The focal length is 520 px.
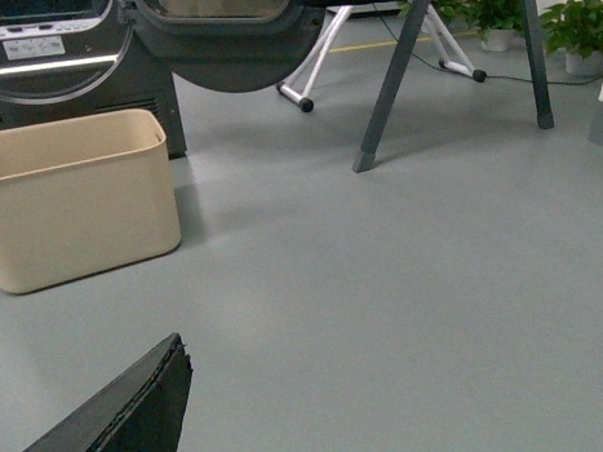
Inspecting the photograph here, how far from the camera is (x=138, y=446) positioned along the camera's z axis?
82mm

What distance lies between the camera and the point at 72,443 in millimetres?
73

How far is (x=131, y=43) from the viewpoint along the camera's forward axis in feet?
4.210

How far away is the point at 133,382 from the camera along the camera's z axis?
0.085m

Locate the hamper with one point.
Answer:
(63, 195)

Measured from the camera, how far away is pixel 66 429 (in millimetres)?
76

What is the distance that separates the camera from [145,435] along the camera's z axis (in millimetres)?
84

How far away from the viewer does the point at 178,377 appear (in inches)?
3.78

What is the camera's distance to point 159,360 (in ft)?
0.298
